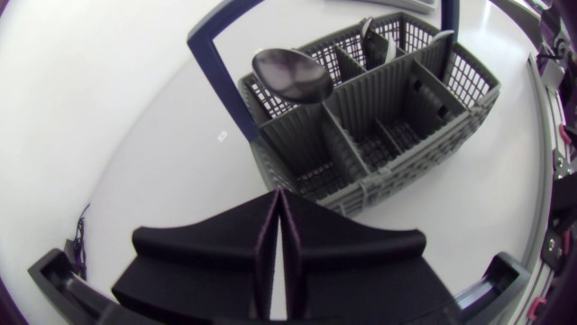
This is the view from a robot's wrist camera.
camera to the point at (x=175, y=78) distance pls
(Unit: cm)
54.8 centimeters.

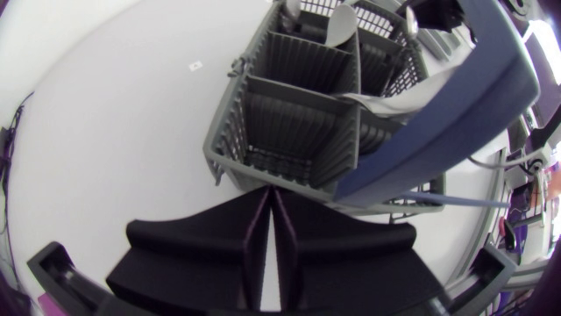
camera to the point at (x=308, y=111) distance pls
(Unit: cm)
15.3 centimeters.

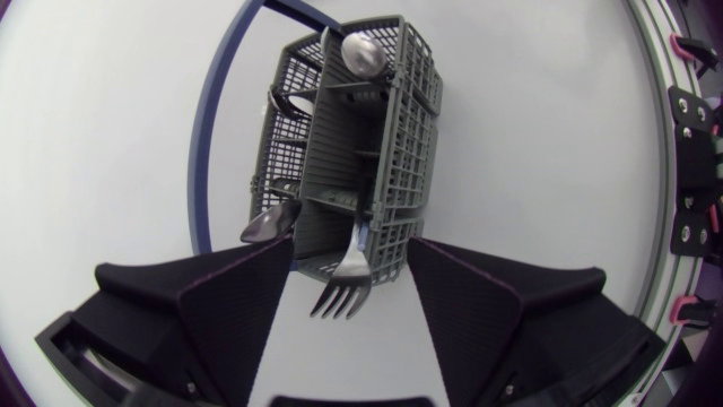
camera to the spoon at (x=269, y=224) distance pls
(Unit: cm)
16.4 centimeters.

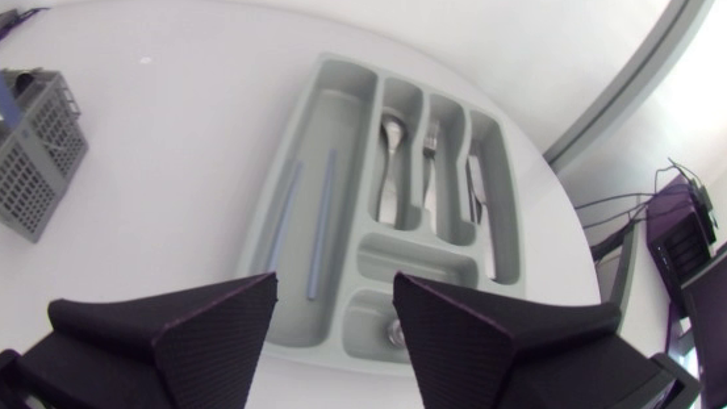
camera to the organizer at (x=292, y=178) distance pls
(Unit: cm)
31.3 centimeters.

